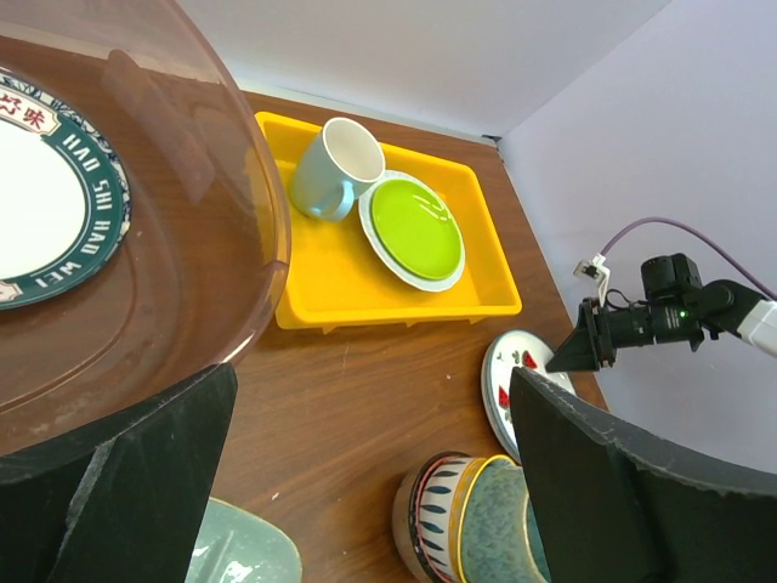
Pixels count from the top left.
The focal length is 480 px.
in this photo, which way does the bowl at column 187, row 294 have to slide to end up at the green-rimmed plate at column 63, row 193: right or left?

left

Tell me: which way should the gripper move sideways to avoid the yellow tray at column 338, row 286, left or right?

right

In image coordinates, must the yellow tray at column 338, row 286 move up or down to reach the green-rimmed plate at column 63, row 193?

up

Does the bowl at column 187, row 294 need to move down or up in the image so that it reaches the green-rimmed plate at column 63, row 193?

up

